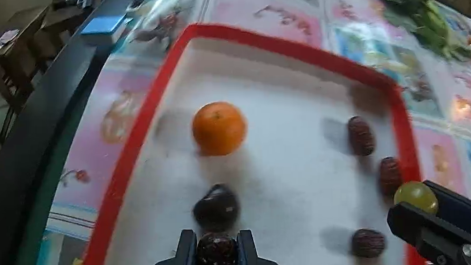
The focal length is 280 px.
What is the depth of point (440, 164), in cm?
20.2
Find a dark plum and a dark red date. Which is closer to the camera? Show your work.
Dark plum: pixel (215, 206), depth ≈ 15.7 cm
Dark red date: pixel (215, 262), depth ≈ 11.2 cm
Compare the depths: 11.2 < 15.7
Closer: dark red date
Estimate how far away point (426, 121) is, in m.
0.226
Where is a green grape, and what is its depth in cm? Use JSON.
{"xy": [415, 197], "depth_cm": 11.0}
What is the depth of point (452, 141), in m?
0.215
